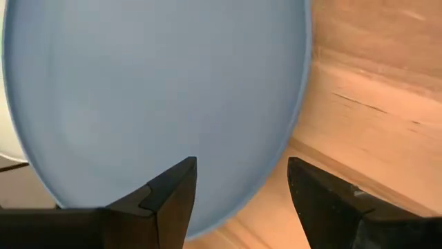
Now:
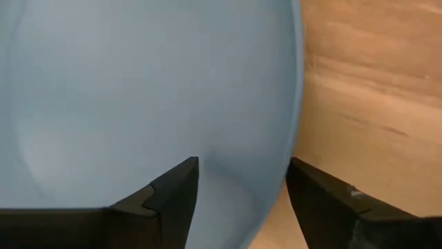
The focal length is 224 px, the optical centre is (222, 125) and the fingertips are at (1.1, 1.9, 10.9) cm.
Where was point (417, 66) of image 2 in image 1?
[399, 59]
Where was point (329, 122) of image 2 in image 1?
[327, 101]
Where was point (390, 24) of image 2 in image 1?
[381, 24]
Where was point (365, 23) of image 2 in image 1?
[362, 22]
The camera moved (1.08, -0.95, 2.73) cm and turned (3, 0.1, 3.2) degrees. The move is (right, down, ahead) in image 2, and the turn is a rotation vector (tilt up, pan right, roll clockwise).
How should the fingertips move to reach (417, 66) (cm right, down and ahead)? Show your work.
Match in image 1: (399, 59)
Lens distortion: small
Without the rotation = (399, 59) rotated by (-3, -0.1, -3.2) degrees = (392, 62)
Parallax in x = 392 - 417 = -25 px
Pixels from centre = 392 - 222 = 170 px
Depth = (focal length · move right - pixels from centre · move ahead) / parallax = (224 · 1.08 - 170 · 2.73) / (-25) = (241.92 - 464.1) / (-25) = -222.18 / (-25) = 8.9 cm
Right of the camera ≈ 7.9 cm
Down from the camera ≈ -2.3 cm
From the fingertips = (right, down, depth) - fingertips = (7.9, -2.3, 8.9) - (1.1, 1.9, 10.9) = (6.8, -4.2, -2.0) cm
If I closed now, would that point be between the fingertips? no
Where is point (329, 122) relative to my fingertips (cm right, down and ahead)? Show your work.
Match in image 1: (327, 101)
Lens distortion: small
Without the rotation = (327, 101) rotated by (-3, -0.1, -3.2) degrees = (325, 107)
Parallax in y = 107 - 122 = -15 px
Pixels from centre = 107 - 125 = -18 px
Depth = (focal length · move down - pixels from centre · move ahead) / parallax = (224 · (-0.95) - (-18) · 2.73) / (-15) = (-212.8 - (-49.14)) / (-15) = -163.66 / (-15) = 10.9 cm
Right of the camera = (x - centre x) · depth / focal length = (329 - 222) · 10.9 / 224 = 5.2 cm
Down from the camera = (y - centre y) · depth / focal length = (122 - 125) · 10.9 / 224 = -0.1 cm
From the fingertips = (right, down, depth) - fingertips = (5.2, -0.1, 10.9) - (1.1, 1.9, 10.9) = (4.1, -2.0, 0.0) cm
If I closed now, would that point be between the fingertips? no
